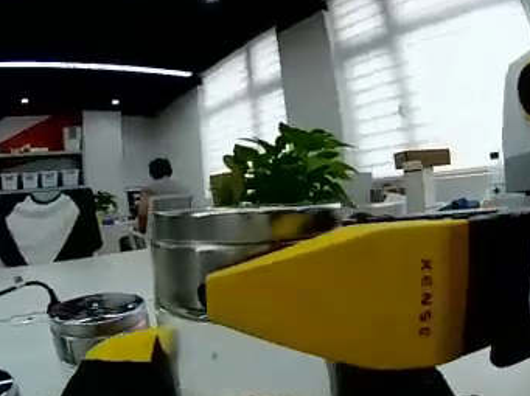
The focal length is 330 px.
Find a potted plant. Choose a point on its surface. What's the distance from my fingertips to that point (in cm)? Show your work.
Where the fingertips would meet: pixel (250, 312), depth: about 12.4 cm
Potted plant: pixel (294, 170), depth: about 85.1 cm
Forward = object depth - fingertip depth = 85.1 - 12.4 = 72.7 cm
Right of the fingertips: about 10.1 cm
Down from the fingertips: about -9.4 cm
Straight-line distance = sqrt(forward^2 + right^2 + down^2) = sqrt(72.7^2 + 10.1^2 + (-9.4)^2) = 74.0 cm
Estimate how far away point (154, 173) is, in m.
2.900
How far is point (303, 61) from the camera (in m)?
2.917
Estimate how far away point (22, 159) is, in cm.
404.3
